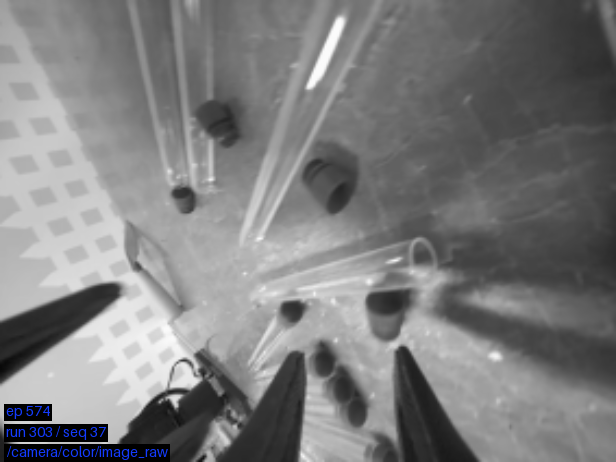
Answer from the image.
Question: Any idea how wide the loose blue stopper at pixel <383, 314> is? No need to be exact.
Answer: 15 millimetres.

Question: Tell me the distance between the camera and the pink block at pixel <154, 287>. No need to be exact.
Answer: 454 millimetres.

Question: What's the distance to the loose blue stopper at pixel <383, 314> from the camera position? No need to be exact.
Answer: 103 millimetres.

